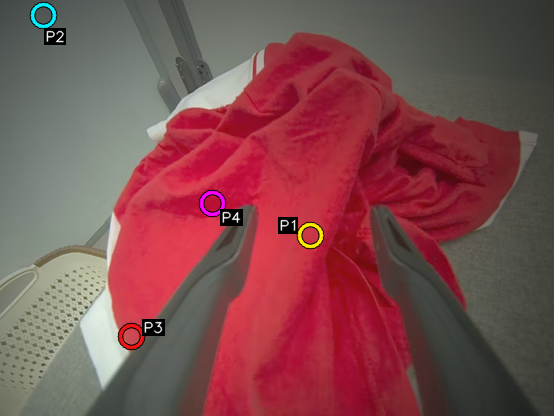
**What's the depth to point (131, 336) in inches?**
5.8 inches

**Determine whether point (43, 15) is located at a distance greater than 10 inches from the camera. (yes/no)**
Yes

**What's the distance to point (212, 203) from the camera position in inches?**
6.1 inches

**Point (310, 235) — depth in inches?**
4.3 inches

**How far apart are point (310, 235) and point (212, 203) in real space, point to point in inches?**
2.6 inches

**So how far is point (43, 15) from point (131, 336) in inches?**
22.0 inches

